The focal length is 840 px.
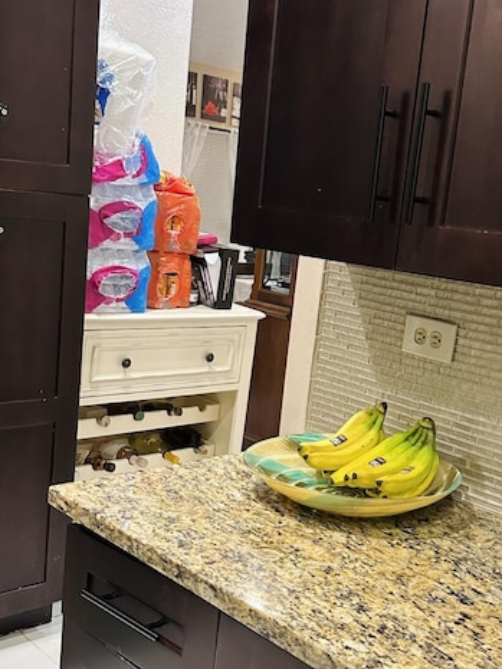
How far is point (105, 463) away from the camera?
2.99m

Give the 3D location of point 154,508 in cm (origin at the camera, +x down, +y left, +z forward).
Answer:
(29, 16, 141)

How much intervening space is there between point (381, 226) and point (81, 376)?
156 cm

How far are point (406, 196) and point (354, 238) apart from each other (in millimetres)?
116

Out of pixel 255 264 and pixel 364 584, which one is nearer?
pixel 364 584

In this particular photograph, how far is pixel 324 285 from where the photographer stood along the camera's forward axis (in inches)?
71.8

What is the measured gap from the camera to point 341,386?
181cm

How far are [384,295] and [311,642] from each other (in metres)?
0.85

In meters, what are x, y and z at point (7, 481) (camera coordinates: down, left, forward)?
(0.43, 0.70, 2.50)

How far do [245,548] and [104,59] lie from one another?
1.89 meters

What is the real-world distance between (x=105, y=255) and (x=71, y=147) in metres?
0.44

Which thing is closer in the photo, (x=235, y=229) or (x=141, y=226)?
(x=235, y=229)

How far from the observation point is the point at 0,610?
2.55 m

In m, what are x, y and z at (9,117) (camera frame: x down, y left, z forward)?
(-0.57, 0.63, 2.31)

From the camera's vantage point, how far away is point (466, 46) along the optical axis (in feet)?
3.91

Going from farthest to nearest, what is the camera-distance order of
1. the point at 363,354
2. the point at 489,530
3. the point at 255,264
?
the point at 255,264
the point at 363,354
the point at 489,530

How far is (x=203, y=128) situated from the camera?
5953 mm

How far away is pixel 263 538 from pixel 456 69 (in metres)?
0.77

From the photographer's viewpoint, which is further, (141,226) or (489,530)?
(141,226)

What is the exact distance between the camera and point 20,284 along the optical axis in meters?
2.41

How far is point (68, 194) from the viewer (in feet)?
8.06

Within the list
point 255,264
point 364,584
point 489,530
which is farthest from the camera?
point 255,264

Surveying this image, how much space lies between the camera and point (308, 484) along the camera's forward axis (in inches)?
57.8
